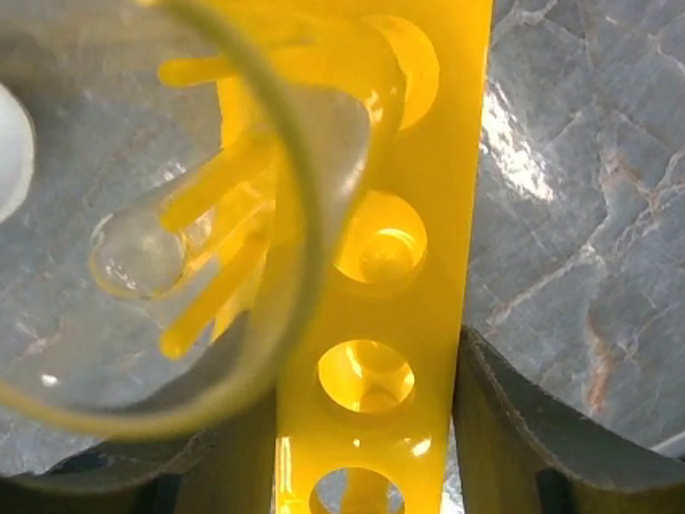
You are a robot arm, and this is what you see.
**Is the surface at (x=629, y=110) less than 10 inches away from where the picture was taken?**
yes

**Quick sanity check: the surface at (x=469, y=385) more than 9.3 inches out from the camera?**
no

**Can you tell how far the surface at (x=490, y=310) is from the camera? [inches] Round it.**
9 inches

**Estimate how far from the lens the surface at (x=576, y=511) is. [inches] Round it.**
2 inches

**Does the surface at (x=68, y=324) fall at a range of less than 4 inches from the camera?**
no

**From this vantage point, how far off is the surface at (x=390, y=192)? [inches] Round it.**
5 inches

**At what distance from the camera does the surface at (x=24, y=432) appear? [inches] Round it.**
10 inches

